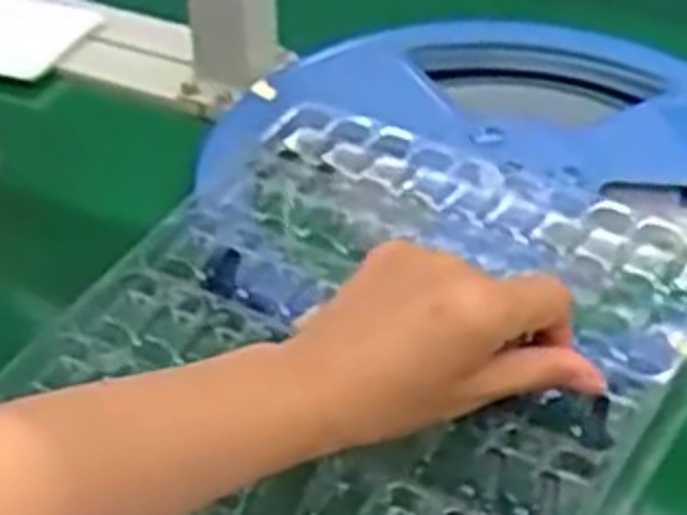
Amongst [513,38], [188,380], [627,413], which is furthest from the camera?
[513,38]

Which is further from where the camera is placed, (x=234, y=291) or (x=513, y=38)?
(x=513, y=38)

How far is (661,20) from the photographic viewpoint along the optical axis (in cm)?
103.2

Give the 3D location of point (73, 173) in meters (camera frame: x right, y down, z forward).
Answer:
(-0.172, -0.053, 0.845)

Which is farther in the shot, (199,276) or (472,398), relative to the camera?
(199,276)

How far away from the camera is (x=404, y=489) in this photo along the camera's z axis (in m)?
0.512

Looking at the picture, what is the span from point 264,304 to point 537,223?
0.454 ft

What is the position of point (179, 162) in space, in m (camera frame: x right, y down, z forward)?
(-0.102, -0.059, 0.827)

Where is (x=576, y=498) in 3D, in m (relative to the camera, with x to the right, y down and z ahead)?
(0.093, 0.096, 0.511)

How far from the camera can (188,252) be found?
63.6 centimetres

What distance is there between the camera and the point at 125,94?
2.625ft

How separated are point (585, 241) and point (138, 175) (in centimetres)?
33.1

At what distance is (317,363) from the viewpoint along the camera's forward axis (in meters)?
0.479

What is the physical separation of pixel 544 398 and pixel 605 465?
0.043 m

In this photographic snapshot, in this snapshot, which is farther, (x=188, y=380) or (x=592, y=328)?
(x=592, y=328)

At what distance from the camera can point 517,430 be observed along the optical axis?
0.534m

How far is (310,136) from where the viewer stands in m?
0.677

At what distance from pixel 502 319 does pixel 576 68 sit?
353 mm

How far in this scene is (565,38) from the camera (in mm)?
834

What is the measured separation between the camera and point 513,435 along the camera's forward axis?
0.532 meters

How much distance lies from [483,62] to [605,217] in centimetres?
21.5

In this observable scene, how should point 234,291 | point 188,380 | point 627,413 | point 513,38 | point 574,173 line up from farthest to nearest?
point 513,38
point 574,173
point 234,291
point 627,413
point 188,380

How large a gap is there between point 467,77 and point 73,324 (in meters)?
0.326
